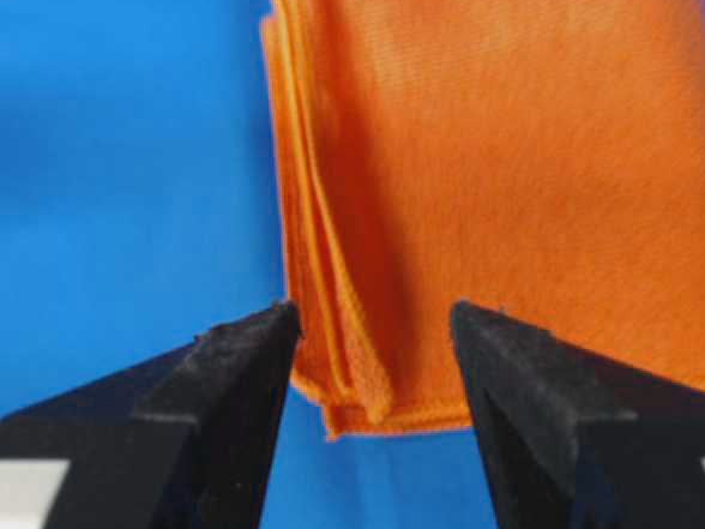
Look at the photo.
Q1. More than 7in between the camera and the towel @ [508, 164]? Reply YES or NO.
A1. YES

Q2. Tell me the distance from the viewpoint to pixel [702, 294]. In inches, please. Number only.
A2. 9.3

Q3. Kindly provide the distance between the towel @ [508, 164] and pixel [96, 364]. In inches, please. Number only.
A3. 6.4

Q4. Say how far pixel [187, 270] is from pixel [702, 294]. In inches, please. Number only.
A4. 6.8

